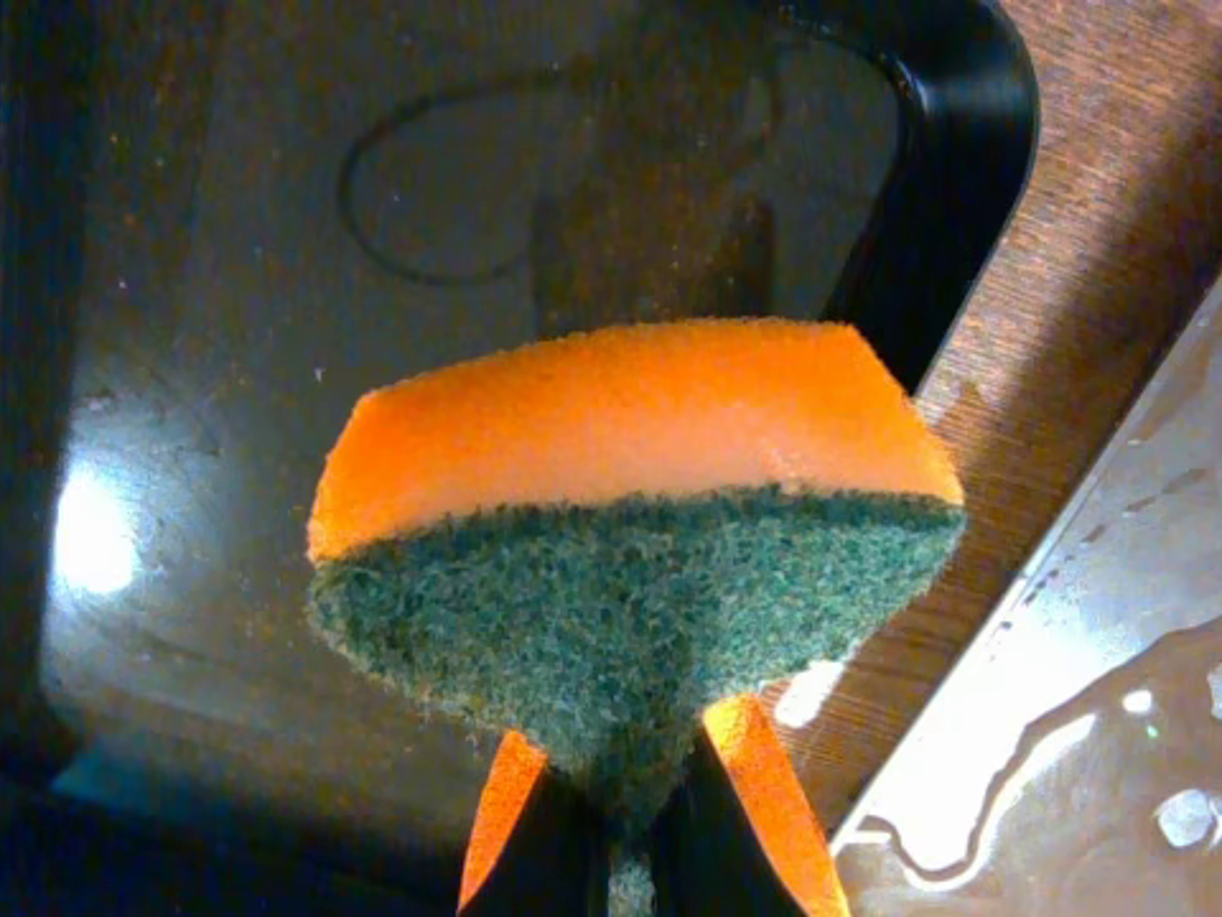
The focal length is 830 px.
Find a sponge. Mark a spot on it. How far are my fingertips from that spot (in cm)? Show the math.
Where the fingertips would meet: pixel (632, 753), depth: about 9.5 cm
Sponge: pixel (635, 510), depth: about 6.1 cm
Forward = object depth - fingertip depth = 6.1 - 9.5 = -3.4 cm
Right of the fingertips: about 0.1 cm
Down from the fingertips: about -3.0 cm
Total distance = sqrt(forward^2 + right^2 + down^2) = sqrt((-3.4)^2 + 0.1^2 + (-3.0)^2) = 4.5 cm
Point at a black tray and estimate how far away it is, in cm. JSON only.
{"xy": [64, 345], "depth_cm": 18.4}
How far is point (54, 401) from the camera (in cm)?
18.9
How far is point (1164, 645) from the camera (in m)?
0.21
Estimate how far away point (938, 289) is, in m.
0.14
